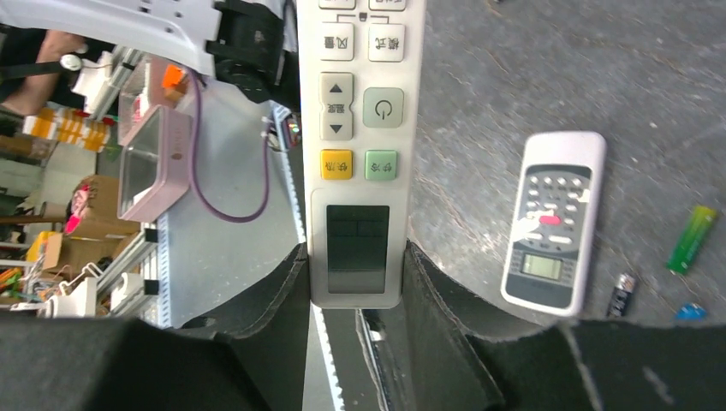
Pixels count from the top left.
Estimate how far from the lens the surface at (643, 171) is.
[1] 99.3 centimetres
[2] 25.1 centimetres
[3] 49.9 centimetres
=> [2]
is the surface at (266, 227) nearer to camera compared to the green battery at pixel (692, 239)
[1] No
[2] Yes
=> [1]
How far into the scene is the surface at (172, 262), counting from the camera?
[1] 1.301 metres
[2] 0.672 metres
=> [2]
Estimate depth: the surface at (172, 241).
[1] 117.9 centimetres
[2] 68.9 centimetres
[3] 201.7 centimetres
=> [2]
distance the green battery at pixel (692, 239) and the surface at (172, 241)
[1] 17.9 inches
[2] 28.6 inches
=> [2]
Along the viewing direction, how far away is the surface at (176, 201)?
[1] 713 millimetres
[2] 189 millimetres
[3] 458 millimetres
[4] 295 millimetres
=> [1]
